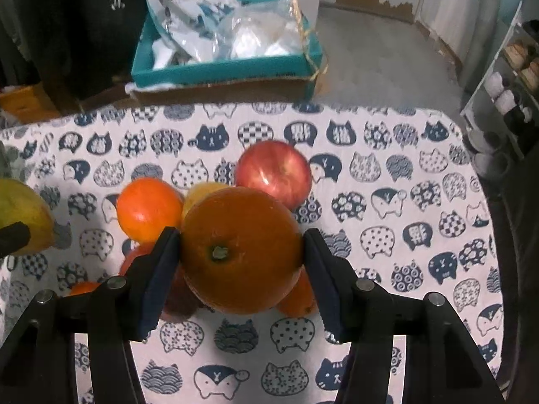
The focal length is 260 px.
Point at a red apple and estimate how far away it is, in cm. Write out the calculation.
Pixel: (271, 167)
Edge pixels: (242, 155), (310, 187)
Size in pixels = sqrt((310 - 242)**2 + (187 - 155)**2) = 75 px
True size ~ 6.9 cm
Distance from the camera = focal length * true size / size in pixels = 260 * 6.9 / 75 = 23.9 cm
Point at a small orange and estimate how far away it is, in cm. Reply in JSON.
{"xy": [299, 303], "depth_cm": 19.2}
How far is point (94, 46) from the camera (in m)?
0.536
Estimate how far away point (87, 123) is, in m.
0.315
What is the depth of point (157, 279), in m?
0.080
